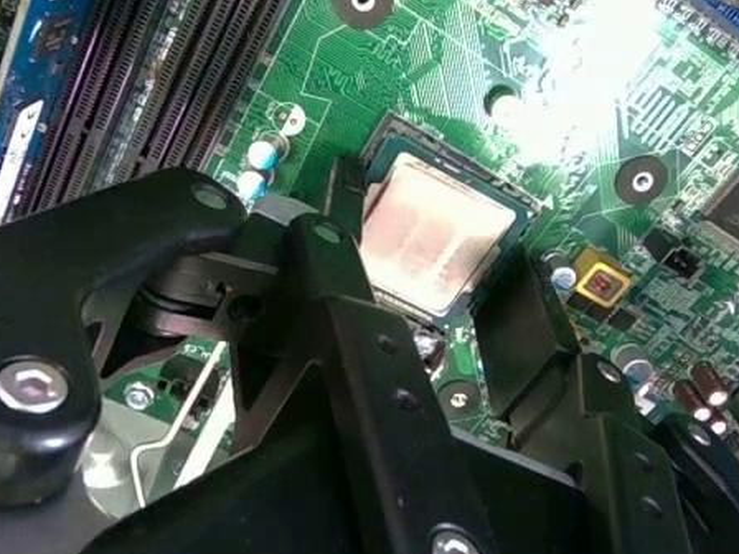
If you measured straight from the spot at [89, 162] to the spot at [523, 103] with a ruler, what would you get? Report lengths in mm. 95
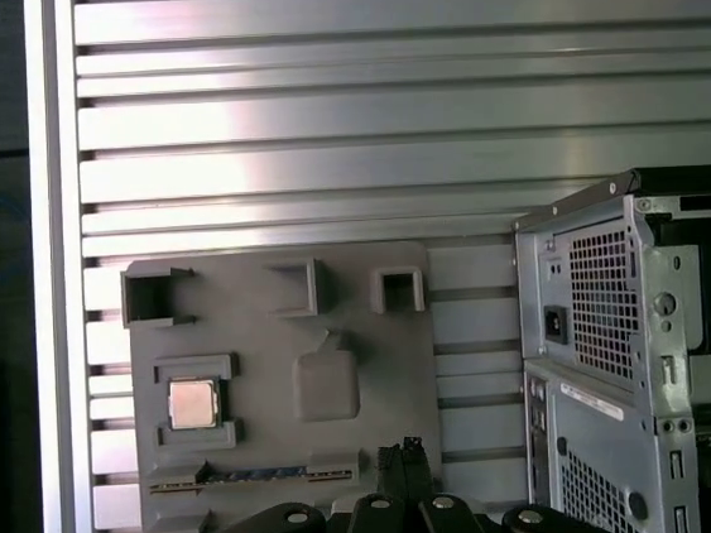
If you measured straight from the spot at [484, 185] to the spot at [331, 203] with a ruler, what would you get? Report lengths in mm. 116
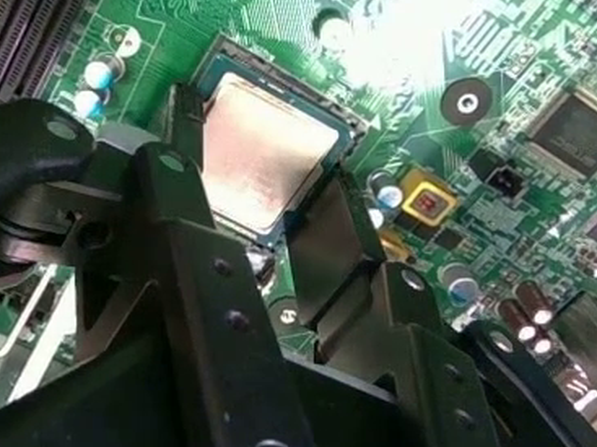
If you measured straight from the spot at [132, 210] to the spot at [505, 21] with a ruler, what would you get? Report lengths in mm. 97
